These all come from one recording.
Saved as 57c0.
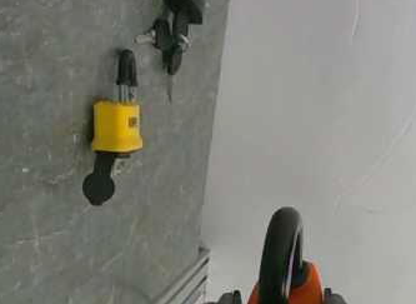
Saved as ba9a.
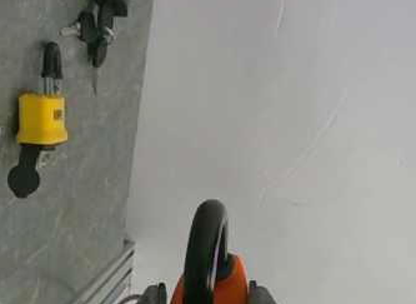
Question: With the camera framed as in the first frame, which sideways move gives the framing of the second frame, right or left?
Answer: right

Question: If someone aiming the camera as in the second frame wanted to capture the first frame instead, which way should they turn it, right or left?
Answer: left

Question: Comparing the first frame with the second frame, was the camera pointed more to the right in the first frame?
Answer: no

